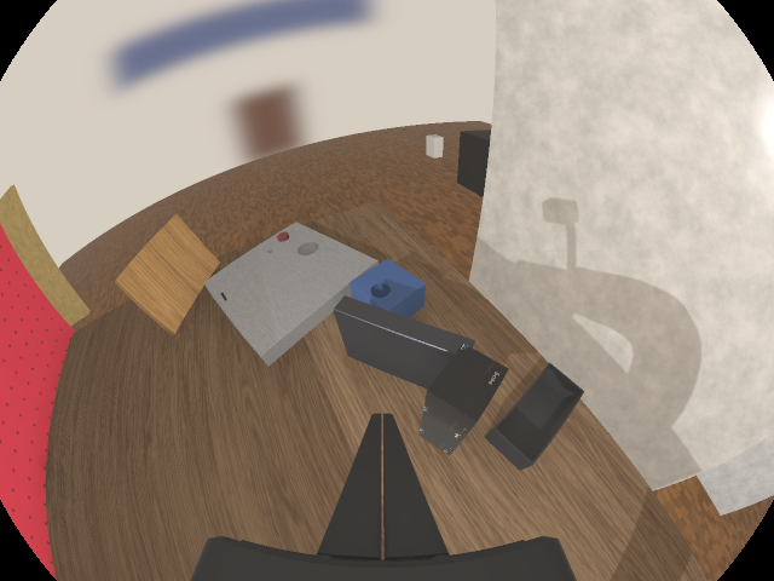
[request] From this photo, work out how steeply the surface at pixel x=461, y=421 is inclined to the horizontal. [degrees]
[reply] 90
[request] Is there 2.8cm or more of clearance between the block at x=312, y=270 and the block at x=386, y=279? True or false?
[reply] False
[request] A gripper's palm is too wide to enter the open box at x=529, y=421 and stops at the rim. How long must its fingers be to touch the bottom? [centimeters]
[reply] 3.0
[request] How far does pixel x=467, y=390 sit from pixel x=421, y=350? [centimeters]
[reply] 7.8
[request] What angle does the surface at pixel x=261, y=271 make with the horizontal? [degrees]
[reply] 0
